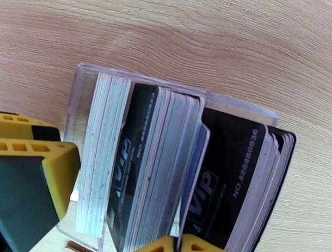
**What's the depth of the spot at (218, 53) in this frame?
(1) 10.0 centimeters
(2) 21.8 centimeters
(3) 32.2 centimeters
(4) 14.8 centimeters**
(4)

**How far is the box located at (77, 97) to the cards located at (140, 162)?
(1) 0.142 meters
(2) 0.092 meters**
(2)

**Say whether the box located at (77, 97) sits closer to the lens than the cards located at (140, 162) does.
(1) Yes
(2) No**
(2)

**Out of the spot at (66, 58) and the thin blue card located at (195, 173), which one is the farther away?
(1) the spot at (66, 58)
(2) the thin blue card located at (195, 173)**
(1)

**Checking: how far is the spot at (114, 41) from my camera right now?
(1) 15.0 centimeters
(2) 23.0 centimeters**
(1)

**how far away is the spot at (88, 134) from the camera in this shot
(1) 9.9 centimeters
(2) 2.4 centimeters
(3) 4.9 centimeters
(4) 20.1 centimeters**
(1)

